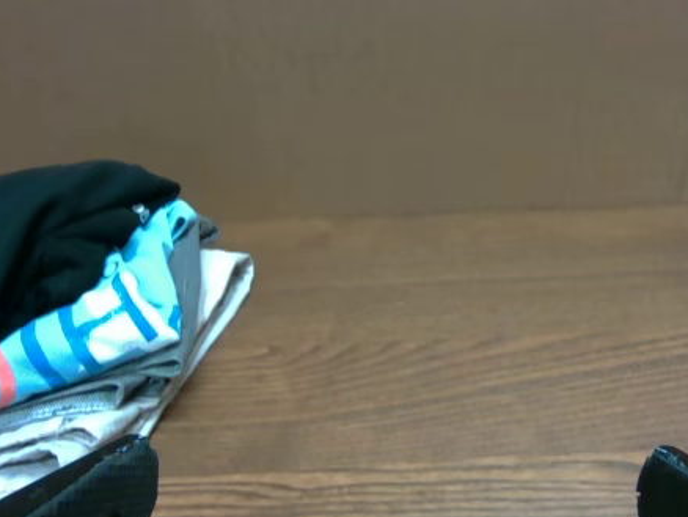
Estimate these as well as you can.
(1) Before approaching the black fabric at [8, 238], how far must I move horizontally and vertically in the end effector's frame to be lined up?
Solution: 24.7 centimetres to the left, 4.0 centimetres down
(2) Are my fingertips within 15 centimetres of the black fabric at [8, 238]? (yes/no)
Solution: No
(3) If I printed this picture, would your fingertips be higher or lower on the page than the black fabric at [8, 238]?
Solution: Lower
